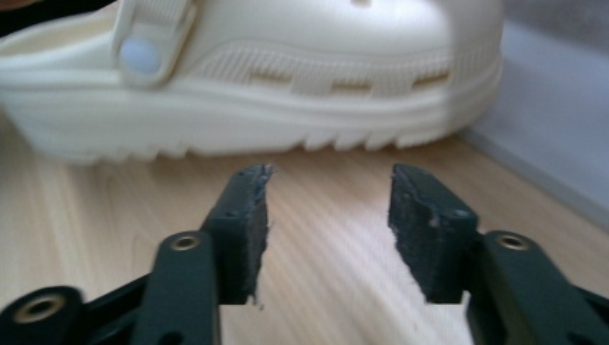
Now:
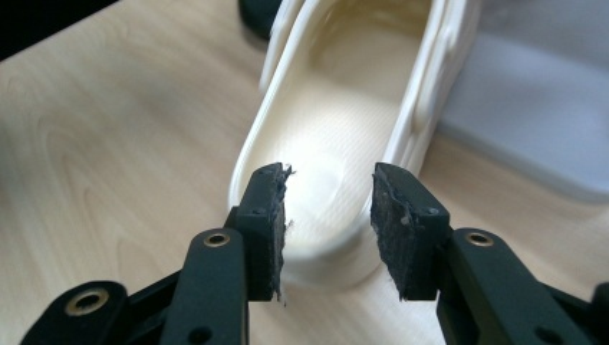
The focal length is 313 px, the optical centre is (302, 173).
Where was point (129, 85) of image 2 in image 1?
hidden
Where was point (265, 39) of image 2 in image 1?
hidden
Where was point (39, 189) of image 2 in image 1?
[67, 172]
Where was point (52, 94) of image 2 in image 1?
hidden
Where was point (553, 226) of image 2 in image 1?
out of view
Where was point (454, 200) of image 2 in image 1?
hidden
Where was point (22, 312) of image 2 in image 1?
hidden
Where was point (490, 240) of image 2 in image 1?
on the gripper
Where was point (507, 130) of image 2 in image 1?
[575, 160]
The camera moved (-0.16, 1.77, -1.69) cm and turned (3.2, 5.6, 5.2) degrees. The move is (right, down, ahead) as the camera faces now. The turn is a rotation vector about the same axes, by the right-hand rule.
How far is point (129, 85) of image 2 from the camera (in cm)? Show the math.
Match in image 1: hidden, so can't triangulate
Estimated depth ≈ 28.9 cm
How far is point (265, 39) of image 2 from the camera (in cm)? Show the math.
Match in image 1: hidden, so can't triangulate
Estimated depth ≈ 29.3 cm
